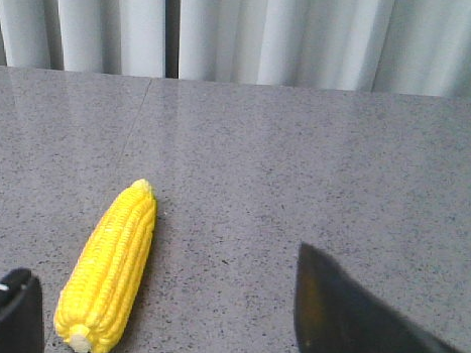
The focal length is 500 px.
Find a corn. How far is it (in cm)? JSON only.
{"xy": [99, 292], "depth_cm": 33.5}
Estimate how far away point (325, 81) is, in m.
0.716
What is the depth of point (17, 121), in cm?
61.6
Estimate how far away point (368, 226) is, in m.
0.462
